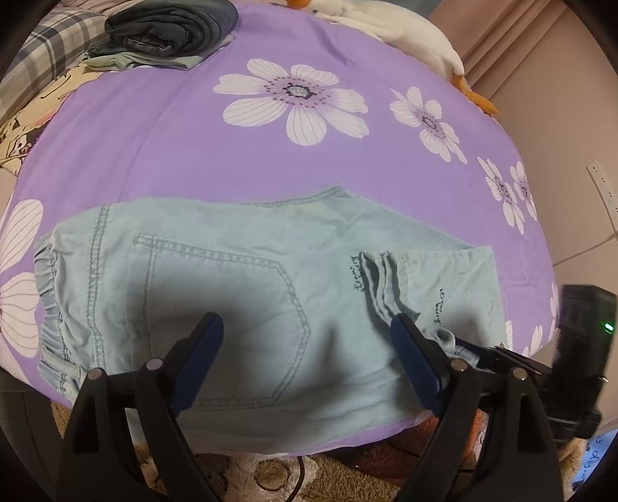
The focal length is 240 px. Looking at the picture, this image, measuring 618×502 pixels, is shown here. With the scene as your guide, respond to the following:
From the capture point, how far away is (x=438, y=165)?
36.1 centimetres

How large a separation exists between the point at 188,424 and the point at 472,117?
914mm

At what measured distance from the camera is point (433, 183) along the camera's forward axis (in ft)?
1.060

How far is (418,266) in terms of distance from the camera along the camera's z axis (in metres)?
0.219

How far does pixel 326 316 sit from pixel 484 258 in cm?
24.1

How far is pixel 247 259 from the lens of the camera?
0.154 m

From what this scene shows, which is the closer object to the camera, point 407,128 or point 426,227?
point 426,227

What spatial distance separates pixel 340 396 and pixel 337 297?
0.078 meters

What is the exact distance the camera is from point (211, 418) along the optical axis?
0.108m

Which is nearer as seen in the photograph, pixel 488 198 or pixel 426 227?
pixel 426 227

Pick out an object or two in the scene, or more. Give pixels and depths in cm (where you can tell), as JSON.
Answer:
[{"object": "white plush goose", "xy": [390, 30]}, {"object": "bed", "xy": [192, 135], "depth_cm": 20.2}, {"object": "brown shaggy rug", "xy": [270, 479]}]

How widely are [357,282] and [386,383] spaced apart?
9.1 cm

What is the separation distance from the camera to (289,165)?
0.752 ft

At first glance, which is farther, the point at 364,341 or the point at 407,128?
the point at 407,128

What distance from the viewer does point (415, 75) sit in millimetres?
461

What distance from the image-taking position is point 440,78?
505 millimetres

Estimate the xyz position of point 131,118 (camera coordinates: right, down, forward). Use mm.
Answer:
(-205, -154, 181)

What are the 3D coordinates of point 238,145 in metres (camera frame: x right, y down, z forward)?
(-0.073, -0.110, 0.217)
